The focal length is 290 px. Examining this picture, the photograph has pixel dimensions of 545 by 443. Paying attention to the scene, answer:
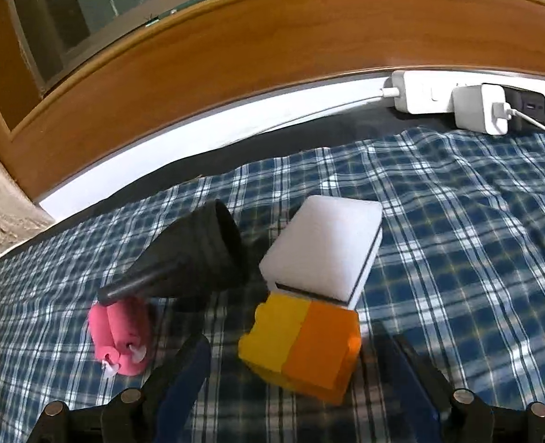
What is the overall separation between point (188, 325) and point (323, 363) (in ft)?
0.307

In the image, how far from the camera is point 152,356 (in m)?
0.145

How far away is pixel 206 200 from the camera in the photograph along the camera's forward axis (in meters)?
0.250

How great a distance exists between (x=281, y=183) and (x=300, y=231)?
0.312ft

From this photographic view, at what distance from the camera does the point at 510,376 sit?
0.079 metres

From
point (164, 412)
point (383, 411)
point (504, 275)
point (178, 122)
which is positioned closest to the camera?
point (164, 412)

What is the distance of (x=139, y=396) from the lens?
0.215 ft

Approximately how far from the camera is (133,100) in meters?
0.266

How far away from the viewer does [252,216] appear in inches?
8.33

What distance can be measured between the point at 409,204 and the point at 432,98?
13.6 cm

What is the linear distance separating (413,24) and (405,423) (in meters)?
0.311

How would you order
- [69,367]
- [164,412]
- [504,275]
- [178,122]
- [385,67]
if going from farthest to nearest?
[178,122]
[385,67]
[69,367]
[504,275]
[164,412]

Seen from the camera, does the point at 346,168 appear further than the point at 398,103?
No

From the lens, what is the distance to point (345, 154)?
0.240 m

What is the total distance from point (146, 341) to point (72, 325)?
0.352 feet

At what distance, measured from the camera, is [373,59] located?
0.241 metres

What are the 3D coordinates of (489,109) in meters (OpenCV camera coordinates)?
(0.178, -0.103, 0.180)

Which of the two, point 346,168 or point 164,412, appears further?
point 346,168

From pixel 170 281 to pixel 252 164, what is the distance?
15.7cm

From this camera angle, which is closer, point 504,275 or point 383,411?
point 383,411

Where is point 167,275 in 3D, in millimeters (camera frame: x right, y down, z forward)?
(-53, 26, 137)

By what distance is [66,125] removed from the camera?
0.896 feet

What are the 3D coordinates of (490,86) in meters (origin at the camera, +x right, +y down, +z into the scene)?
(0.177, -0.122, 0.173)
